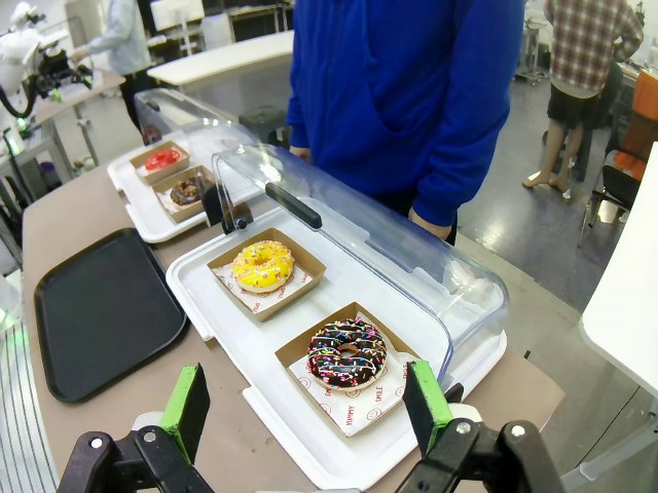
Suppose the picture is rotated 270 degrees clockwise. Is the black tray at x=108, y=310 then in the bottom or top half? bottom
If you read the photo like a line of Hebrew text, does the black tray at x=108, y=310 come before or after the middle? after
